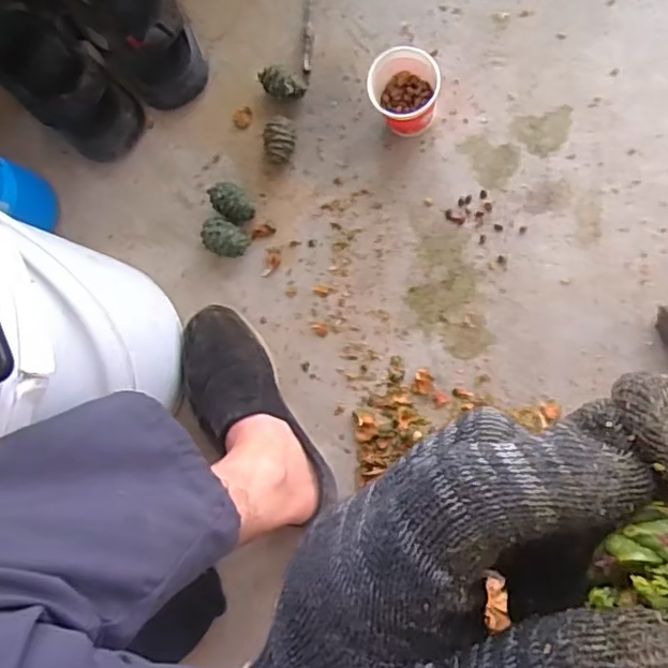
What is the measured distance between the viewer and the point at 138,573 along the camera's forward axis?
423 millimetres

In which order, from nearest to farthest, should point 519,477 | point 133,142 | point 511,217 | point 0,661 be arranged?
1. point 519,477
2. point 0,661
3. point 511,217
4. point 133,142

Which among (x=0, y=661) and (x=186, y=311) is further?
(x=186, y=311)

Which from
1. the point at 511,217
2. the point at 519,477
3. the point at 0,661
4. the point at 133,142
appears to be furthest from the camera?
the point at 133,142

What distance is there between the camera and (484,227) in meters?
0.69

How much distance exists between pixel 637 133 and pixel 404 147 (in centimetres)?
25.0

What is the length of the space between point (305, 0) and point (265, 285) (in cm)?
33.1

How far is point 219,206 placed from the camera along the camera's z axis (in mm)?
710

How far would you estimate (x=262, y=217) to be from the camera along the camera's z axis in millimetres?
727

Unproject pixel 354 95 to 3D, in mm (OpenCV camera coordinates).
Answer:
(24, -272, 727)

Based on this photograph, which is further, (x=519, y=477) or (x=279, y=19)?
(x=279, y=19)

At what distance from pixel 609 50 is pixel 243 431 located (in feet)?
1.84

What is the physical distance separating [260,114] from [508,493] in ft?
2.19

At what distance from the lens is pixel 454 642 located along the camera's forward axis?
0.524 ft

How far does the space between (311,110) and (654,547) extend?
67.0 cm

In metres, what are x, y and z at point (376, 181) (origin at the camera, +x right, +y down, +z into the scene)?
(0.049, -0.172, 0.716)

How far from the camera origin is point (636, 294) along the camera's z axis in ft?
2.13

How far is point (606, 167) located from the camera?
0.67m

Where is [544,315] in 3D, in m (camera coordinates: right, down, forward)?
(0.225, -0.020, 0.671)

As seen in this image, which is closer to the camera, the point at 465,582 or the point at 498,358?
the point at 465,582

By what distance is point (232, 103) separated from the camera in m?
0.74

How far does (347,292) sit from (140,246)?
0.825ft

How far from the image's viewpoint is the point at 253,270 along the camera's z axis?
28.66 inches
